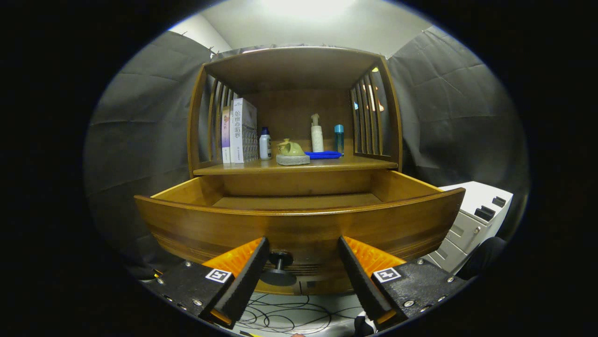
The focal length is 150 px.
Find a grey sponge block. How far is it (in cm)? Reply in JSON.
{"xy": [283, 159], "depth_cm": 34.9}
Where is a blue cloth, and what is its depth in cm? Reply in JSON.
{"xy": [329, 155], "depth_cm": 50.3}
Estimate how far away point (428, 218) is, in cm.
14.2
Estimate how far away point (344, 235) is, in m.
0.143
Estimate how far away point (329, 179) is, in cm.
45.1
